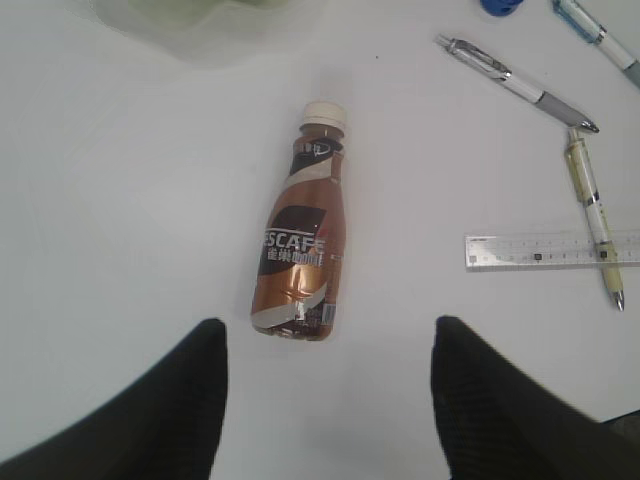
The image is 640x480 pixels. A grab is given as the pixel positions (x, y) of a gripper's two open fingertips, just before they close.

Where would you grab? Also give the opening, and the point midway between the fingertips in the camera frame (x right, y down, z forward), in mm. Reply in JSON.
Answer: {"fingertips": [[255, 209], [359, 226]], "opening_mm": 75, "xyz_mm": [-9, -4, 349]}

